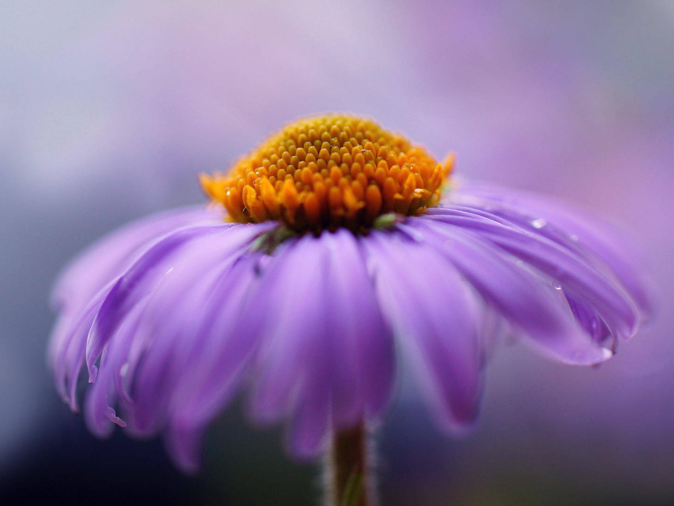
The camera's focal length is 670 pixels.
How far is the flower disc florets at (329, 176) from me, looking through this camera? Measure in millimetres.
It's about 50mm away.

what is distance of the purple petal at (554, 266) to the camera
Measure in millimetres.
The depth is 42mm.

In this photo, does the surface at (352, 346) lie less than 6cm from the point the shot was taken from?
Yes.

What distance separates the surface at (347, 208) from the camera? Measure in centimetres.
Roughly 4.7cm.

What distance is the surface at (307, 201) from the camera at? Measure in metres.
The depth is 0.047m.

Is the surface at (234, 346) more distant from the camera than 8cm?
No.

